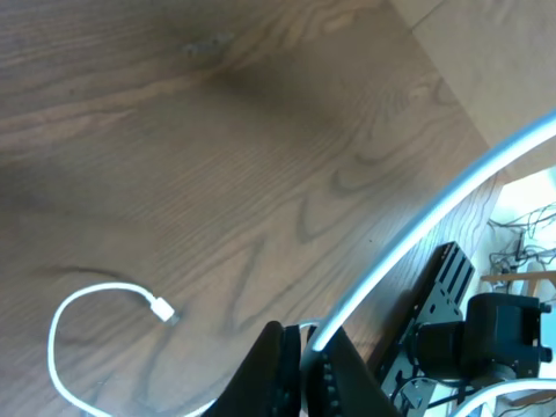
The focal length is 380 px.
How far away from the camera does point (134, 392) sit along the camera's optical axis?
30.5 cm

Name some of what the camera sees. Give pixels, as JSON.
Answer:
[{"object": "white cable", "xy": [475, 180]}]

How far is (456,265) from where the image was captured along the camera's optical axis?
55.7 centimetres

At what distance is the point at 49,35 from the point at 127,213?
187mm

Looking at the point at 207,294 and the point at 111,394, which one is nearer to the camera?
the point at 111,394

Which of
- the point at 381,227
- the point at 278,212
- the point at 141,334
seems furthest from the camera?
the point at 381,227

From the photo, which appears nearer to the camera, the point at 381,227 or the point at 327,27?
the point at 381,227

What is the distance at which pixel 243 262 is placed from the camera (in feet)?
1.292

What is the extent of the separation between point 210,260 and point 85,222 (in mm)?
114

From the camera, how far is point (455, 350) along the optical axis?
37.8 centimetres

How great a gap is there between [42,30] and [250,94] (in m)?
0.219

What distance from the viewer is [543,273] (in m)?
1.887

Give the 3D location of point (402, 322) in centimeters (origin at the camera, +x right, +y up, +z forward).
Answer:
(16.3, -14.9, 48.1)

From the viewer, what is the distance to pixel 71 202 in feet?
1.075

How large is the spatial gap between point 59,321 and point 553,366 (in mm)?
408

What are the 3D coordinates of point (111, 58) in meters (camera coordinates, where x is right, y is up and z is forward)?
(-0.168, 0.152, 0.392)

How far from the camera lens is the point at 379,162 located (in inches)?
22.51

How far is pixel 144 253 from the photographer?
0.345 meters
